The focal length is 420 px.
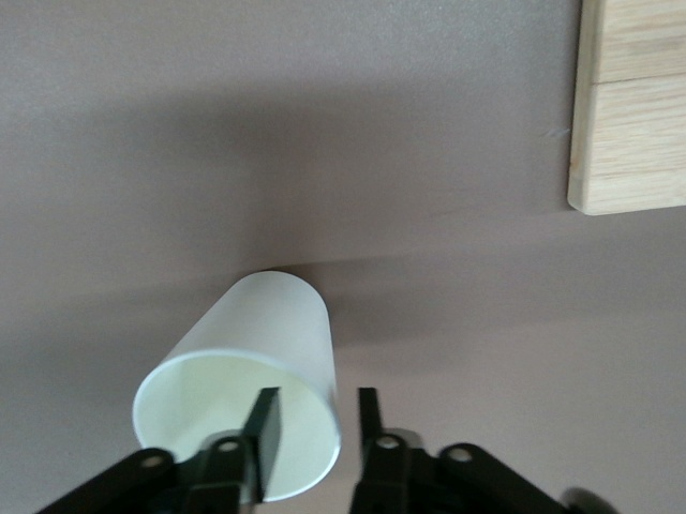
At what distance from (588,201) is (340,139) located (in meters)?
0.112

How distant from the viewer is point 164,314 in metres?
0.221

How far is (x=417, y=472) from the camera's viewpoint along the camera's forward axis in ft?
0.359

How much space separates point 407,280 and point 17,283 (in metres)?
0.203

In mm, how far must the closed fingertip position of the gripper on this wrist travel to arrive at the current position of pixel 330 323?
64

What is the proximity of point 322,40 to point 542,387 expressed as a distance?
0.707ft

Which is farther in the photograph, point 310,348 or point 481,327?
point 481,327

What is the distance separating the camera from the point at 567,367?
231mm

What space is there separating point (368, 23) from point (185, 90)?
0.265 feet

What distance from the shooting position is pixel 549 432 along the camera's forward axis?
0.251 meters

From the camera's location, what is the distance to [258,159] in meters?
0.186

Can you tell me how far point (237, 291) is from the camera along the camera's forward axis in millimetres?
190

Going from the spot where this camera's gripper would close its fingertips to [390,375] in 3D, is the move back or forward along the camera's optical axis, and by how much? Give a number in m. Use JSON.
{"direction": "forward", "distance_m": 0.072}

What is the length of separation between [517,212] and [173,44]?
16.7 cm

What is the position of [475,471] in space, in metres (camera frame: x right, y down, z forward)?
(0.032, 0.052, 0.101)

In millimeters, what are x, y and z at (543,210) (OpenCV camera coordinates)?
(93, -23, 193)

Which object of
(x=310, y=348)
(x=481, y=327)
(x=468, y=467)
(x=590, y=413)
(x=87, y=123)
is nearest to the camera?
(x=468, y=467)

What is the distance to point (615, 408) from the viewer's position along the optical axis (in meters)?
0.243

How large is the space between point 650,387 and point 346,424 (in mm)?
177

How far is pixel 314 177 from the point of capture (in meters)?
0.189

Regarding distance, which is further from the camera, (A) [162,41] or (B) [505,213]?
(B) [505,213]

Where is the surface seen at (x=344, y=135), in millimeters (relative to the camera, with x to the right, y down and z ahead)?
(0, -54, 181)

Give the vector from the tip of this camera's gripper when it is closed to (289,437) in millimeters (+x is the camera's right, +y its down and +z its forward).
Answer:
(-12, 15, 8)

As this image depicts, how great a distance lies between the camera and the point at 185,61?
170 mm

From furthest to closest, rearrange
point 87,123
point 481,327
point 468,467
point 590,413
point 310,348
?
1. point 590,413
2. point 481,327
3. point 87,123
4. point 310,348
5. point 468,467

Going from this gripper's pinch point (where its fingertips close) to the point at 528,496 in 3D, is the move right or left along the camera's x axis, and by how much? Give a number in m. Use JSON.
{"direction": "right", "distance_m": 0.052}

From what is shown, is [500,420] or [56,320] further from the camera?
[500,420]
